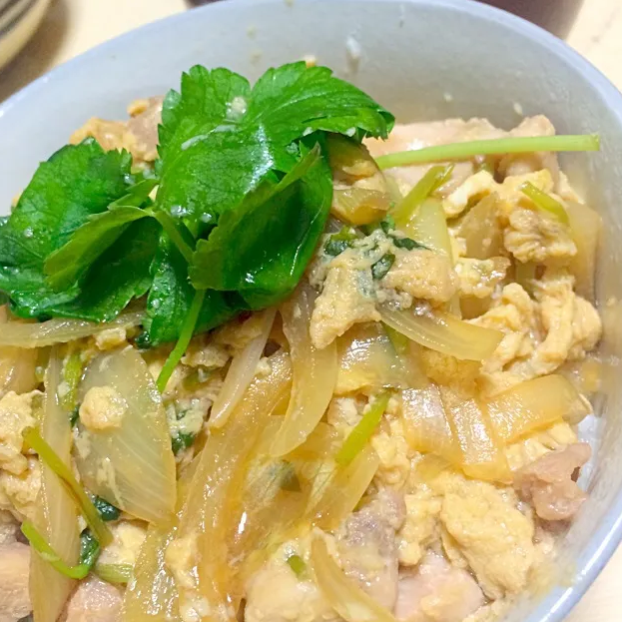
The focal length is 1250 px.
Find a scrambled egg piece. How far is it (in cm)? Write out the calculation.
Pixel: (489, 535)
Endpoints: (454, 476), (521, 591)
Size in the image = sqrt((521 - 454)^2 + (591 - 476)^2) = 133 px
Real size: about 2.3 cm
Distance = focal length * real size / size in the image = 1250 * 2.3 / 133 = 21.6 cm
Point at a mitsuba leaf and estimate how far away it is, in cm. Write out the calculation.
Pixel: (249, 133)
Endpoints: (159, 173), (354, 87)
Size in the image = sqrt((354 - 159)^2 + (173 - 87)^2) = 213 px
Real size: about 4.1 cm
Distance = focal length * real size / size in the image = 1250 * 4.1 / 213 = 24.1 cm
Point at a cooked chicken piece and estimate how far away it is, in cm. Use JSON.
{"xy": [307, 603], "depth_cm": 21.4}
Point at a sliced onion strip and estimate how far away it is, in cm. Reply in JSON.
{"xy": [53, 514], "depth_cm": 22.7}
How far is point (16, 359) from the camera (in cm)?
24.7
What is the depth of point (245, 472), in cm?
22.6
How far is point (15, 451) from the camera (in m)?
0.231
